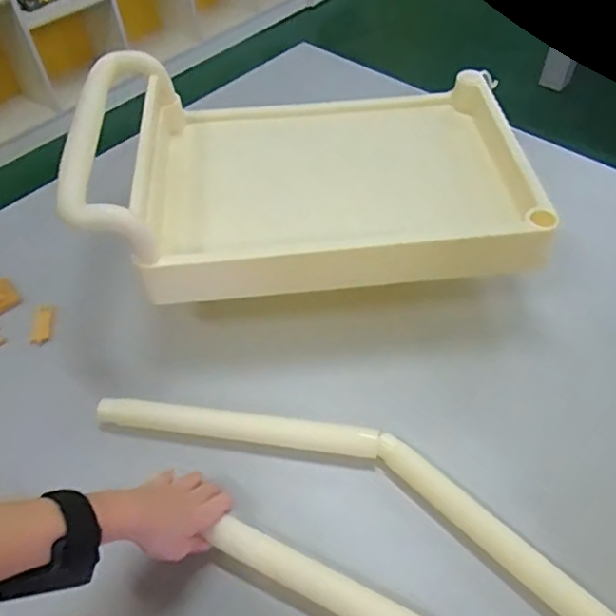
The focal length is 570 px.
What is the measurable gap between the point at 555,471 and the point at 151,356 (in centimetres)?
49.7

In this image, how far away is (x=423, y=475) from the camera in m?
0.58

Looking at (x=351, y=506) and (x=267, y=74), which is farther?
(x=267, y=74)

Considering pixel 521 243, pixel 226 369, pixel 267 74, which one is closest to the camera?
pixel 521 243

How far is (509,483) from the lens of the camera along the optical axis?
2.132 ft

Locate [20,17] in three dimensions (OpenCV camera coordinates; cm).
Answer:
(-106.5, -107.6, 210.1)

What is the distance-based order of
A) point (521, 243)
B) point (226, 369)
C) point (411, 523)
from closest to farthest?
point (411, 523)
point (521, 243)
point (226, 369)

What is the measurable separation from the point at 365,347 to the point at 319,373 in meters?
0.07

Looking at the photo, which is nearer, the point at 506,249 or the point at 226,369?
the point at 506,249

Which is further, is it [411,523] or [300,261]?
[300,261]

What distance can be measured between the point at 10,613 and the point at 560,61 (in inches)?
105.53

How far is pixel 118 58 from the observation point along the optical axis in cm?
72.3

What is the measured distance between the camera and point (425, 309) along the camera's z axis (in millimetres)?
774

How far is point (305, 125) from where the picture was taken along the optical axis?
842mm

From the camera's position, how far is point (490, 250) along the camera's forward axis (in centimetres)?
64.0

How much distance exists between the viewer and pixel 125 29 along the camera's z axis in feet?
8.07

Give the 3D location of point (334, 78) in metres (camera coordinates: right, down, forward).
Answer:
(0.052, -0.456, 1.126)

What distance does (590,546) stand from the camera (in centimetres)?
57.9

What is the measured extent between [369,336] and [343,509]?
0.788 ft

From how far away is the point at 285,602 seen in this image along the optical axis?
0.53 m

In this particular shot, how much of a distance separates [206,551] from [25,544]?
20.2 cm

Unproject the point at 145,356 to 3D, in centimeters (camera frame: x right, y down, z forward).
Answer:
(-20.4, 6.0, 71.5)

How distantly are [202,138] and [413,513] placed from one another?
58.9 cm
